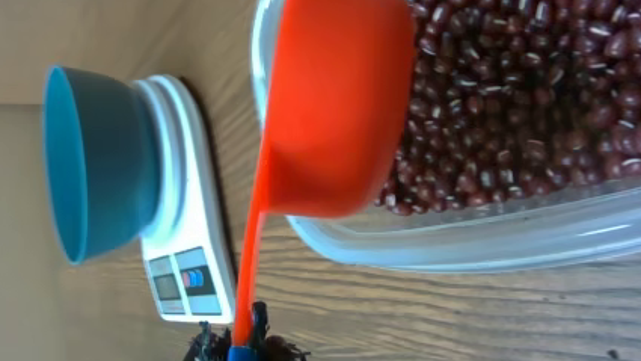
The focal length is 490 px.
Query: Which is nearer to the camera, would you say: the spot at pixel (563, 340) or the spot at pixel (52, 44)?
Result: spot at pixel (563, 340)
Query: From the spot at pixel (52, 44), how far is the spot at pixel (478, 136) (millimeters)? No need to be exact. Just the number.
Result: 813
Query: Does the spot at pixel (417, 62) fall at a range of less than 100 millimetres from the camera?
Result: No.
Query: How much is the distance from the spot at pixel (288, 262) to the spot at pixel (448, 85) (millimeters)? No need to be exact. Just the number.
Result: 177
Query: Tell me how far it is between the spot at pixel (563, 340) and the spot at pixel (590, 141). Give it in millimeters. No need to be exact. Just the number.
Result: 79
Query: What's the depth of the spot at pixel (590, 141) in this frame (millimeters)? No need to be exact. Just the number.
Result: 151
